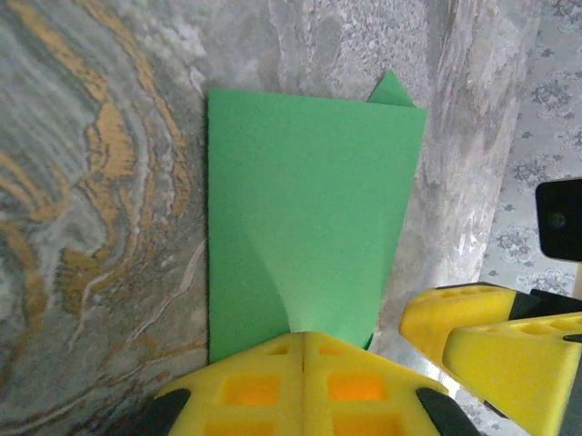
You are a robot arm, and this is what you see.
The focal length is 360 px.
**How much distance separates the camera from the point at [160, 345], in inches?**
2.5 in

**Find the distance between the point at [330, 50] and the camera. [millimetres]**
84 mm

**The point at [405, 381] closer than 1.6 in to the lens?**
no

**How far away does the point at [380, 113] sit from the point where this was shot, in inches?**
4.0 in

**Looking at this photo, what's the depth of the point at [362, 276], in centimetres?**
12.3 cm

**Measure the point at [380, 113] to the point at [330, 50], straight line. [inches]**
1.0 in

